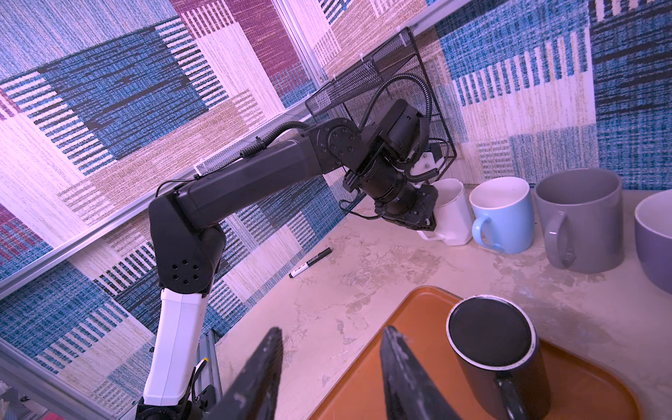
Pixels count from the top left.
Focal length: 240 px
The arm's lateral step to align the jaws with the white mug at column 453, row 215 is 230 mm to the right.
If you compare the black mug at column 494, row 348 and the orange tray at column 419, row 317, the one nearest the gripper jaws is the black mug.
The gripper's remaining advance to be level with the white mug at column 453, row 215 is 324 mm.
